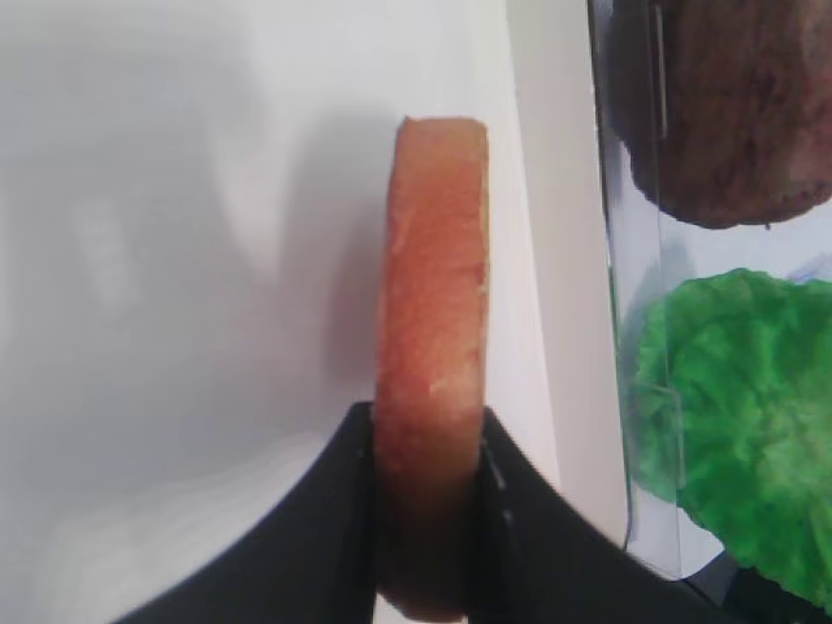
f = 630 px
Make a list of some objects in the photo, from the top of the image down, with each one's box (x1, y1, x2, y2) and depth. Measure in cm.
clear plastic container: [590, 0, 832, 578], 24.2 cm
green lettuce leaf: [634, 269, 832, 614], 23.1 cm

